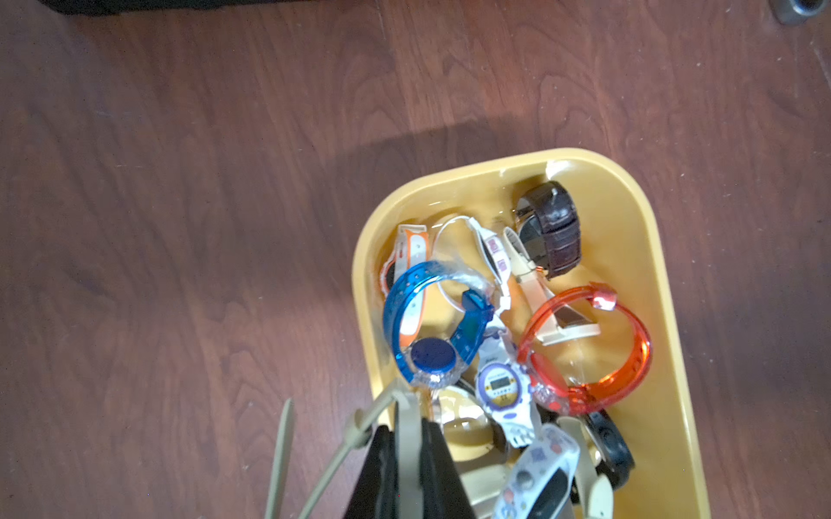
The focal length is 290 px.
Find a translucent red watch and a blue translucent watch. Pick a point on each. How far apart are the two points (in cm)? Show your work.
Translucent red watch: pixel (584, 398), depth ≈ 18.1 cm
Blue translucent watch: pixel (434, 361), depth ≈ 17.6 cm
Offset in the image plane ≈ 9.7 cm
Depth offset = 18.1 - 17.6 = 0.5 cm
Straight-line distance = sqrt(offset in the image plane^2 + depth offset^2) = sqrt(9.7^2 + 0.5^2) = 9.7 cm
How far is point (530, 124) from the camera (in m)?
0.222
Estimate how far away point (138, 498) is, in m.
0.204
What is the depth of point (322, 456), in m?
0.210
